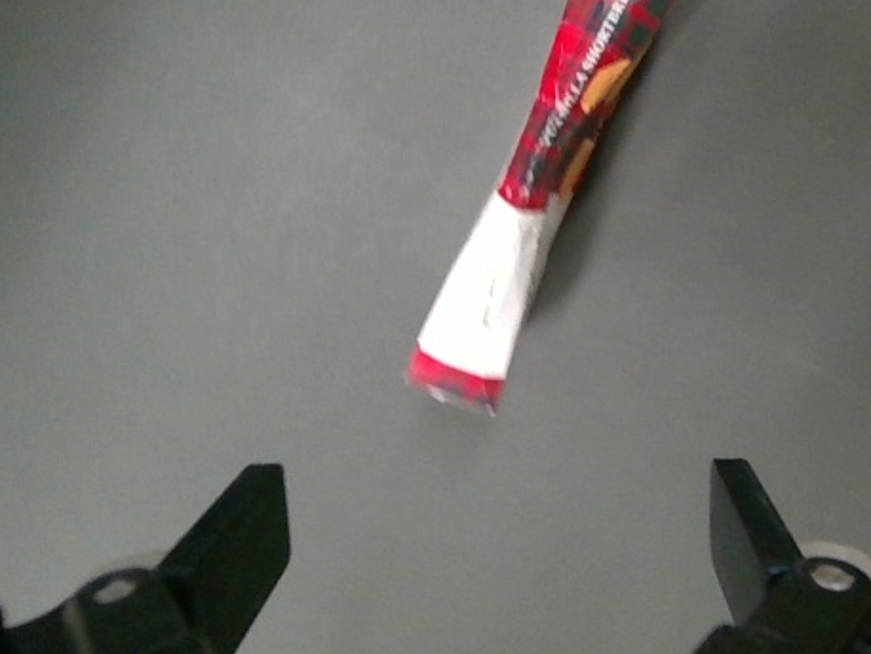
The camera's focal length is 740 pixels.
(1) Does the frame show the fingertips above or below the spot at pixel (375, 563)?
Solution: above
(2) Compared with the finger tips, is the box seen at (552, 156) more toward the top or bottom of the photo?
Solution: top
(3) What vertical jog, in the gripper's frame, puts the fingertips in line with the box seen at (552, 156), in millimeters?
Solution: up by 59mm
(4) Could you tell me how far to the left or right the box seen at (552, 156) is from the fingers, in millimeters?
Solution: right by 15mm
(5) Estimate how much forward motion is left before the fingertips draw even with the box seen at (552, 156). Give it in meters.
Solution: approximately 0.146m
